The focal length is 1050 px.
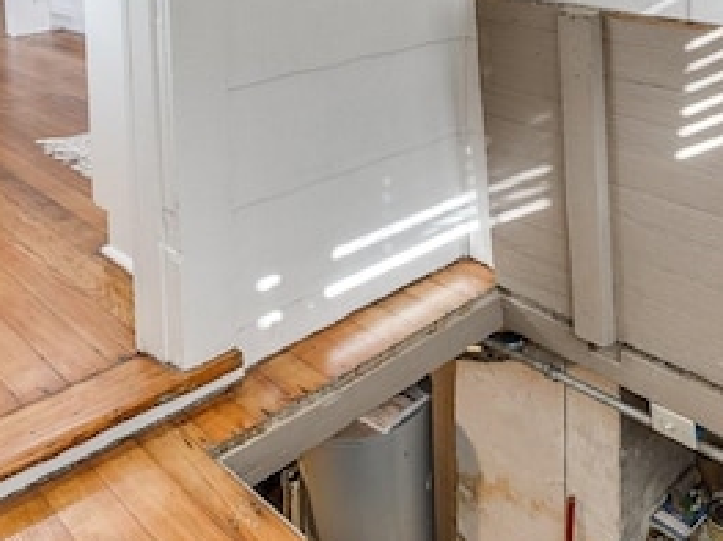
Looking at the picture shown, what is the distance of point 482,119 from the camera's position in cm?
252

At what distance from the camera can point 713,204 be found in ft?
6.30

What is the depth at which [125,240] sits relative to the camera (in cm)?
271

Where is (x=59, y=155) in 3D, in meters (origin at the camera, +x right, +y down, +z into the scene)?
(-0.99, -0.39, 3.75)

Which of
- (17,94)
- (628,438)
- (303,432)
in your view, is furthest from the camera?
(17,94)

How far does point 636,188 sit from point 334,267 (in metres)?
0.71

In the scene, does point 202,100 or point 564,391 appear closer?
point 202,100

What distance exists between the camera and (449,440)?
127 inches

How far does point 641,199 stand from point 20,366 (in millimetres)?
1266

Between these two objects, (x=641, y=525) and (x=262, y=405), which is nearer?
(x=262, y=405)

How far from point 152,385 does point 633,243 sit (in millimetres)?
988

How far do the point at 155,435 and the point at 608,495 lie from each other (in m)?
1.18

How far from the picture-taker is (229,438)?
204cm

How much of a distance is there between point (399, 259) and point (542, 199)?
0.41 metres

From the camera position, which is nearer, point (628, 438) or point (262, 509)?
point (262, 509)

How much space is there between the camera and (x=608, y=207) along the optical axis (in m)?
2.15

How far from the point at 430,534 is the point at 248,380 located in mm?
1230

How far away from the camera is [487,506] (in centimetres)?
299

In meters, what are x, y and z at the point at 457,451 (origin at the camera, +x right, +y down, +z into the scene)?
(0.28, 0.52, 3.05)

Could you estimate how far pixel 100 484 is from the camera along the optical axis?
1.93 metres

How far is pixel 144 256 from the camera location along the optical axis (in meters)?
2.15

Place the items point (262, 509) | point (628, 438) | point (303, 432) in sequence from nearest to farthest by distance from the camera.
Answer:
1. point (262, 509)
2. point (303, 432)
3. point (628, 438)

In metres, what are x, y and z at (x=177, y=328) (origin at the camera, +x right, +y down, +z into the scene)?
(-0.34, 0.11, 2.11)
